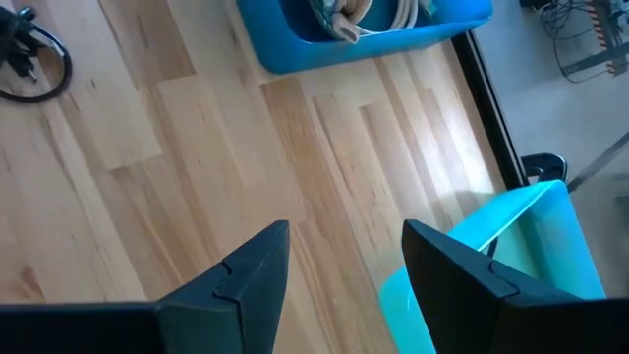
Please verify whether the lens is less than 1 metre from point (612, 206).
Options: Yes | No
No
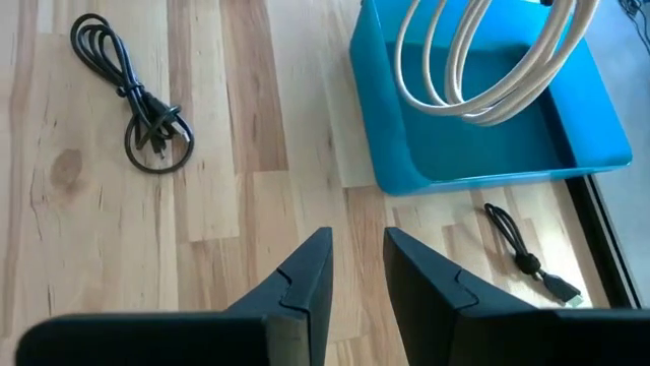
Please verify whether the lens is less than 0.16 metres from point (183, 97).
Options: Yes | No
No
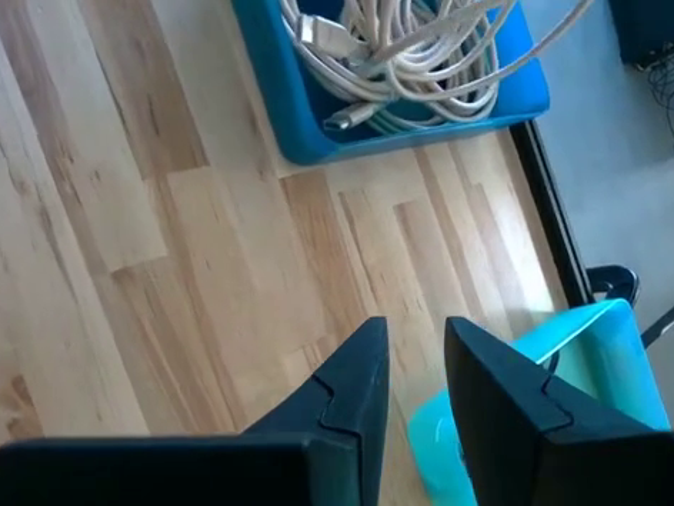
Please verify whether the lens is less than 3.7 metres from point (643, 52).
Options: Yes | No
Yes
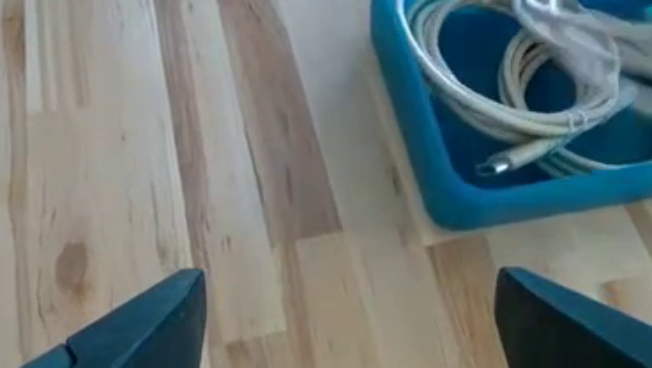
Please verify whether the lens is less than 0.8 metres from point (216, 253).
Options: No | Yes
Yes
